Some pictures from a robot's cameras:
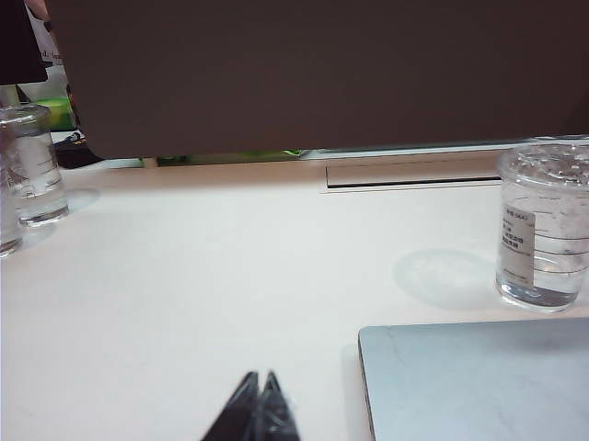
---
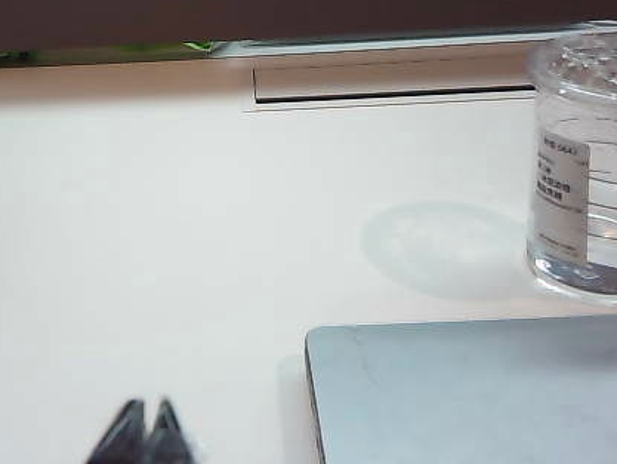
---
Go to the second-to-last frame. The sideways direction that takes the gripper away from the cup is left.
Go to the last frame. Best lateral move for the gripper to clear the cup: left.
